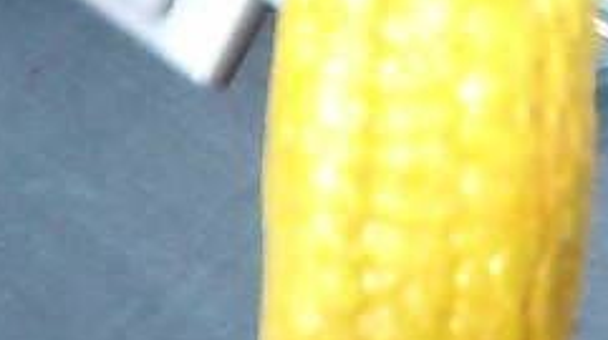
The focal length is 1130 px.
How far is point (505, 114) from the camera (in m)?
0.100
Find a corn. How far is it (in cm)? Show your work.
Location: (430, 132)
Edge pixels: (267, 257), (579, 273)
Span in pixels = √((579 - 267)² + (273 - 257)²) = 312 px
Real span ≈ 2.9 cm
Distance from the camera = focal length · real span / span in pixels = 1130 · 2.9 / 312 = 10.5 cm
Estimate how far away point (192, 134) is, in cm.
41.7
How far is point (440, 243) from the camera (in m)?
0.100
